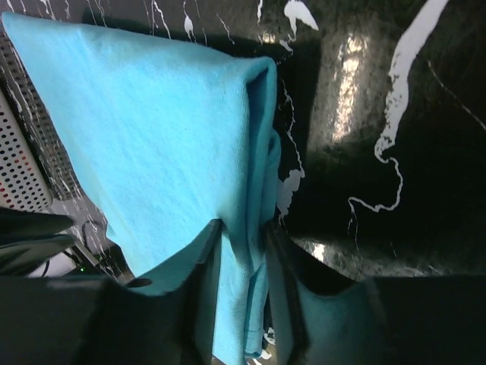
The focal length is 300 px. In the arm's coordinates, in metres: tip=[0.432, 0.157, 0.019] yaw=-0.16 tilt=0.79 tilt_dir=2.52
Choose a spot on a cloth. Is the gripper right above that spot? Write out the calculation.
Cloth: at (152, 129)
Spot straight below the gripper: (257, 213)
Gap right in the picture ~ -0.054 m
Gap up in the picture ~ 0.039 m
Picture right, in the arm's axes = (cos(yaw), sin(yaw)) = (cos(-0.16), sin(-0.16)) = (0.987, -0.159)
Picture up, in the arm's axes = (-sin(yaw), cos(yaw)) = (0.159, 0.987)
Move = gap right * picture right + gap up * picture up = -0.054 * (0.987, -0.159) + 0.039 * (0.159, 0.987) = (-0.047, 0.047) m
New position = tip + move = (0.432, 0.157) + (-0.047, 0.047) = (0.385, 0.204) m
Distance to move = sqrt((-0.047)**2 + 0.047**2) = 0.066 m
Lined up (within 0.02 m)? 0.066 >= 0.02, so no
